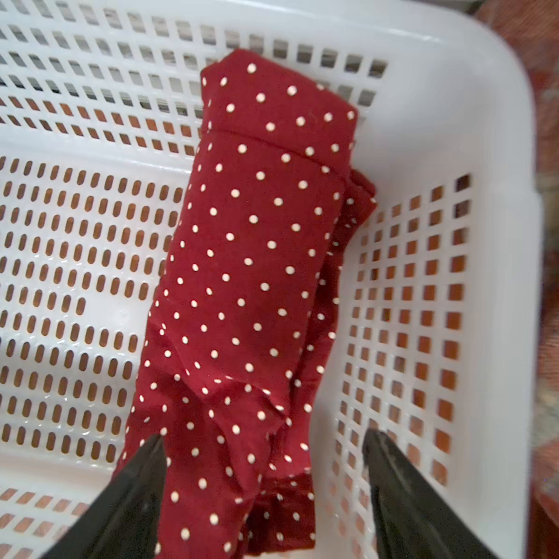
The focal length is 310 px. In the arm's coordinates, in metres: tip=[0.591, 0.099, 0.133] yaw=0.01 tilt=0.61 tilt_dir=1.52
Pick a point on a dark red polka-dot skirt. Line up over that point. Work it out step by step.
Dark red polka-dot skirt: at (254, 271)
Spot straight below the gripper: (272, 412)
Error right in the image ≈ -0.009 m
Error up in the image ≈ 0.060 m
Image right, in the arm's axes = (cos(yaw), sin(yaw)) = (cos(0.01), sin(0.01)) = (1.000, 0.010)
Image up, in the arm's axes = (-sin(yaw), cos(yaw)) = (-0.010, 1.000)
Move = error right * image right + error up * image up = -0.009 * (1.000, 0.010) + 0.060 * (-0.010, 1.000) = (-0.010, 0.060) m
Goal = tip + move = (0.591, 0.099) + (-0.010, 0.060) = (0.581, 0.159) m
Length of the move = sqrt((-0.010)^2 + 0.060^2) = 0.061 m
Lined up already (within 0.02 m)? 0.061 >= 0.02, so no
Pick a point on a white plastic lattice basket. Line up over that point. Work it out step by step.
White plastic lattice basket: at (512, 145)
Spot straight below the gripper: (272, 412)
Error right in the image ≈ 0.081 m
Error up in the image ≈ 0.095 m
Image right, in the arm's axes = (cos(yaw), sin(yaw)) = (cos(0.01), sin(0.01)) = (1.000, 0.010)
Image up, in the arm's axes = (-sin(yaw), cos(yaw)) = (-0.010, 1.000)
Move = error right * image right + error up * image up = 0.081 * (1.000, 0.010) + 0.095 * (-0.010, 1.000) = (0.080, 0.096) m
Goal = tip + move = (0.591, 0.099) + (0.080, 0.096) = (0.671, 0.195) m
Length of the move = sqrt(0.080^2 + 0.096^2) = 0.125 m
Lined up already (within 0.02 m)? 0.125 >= 0.02, so no
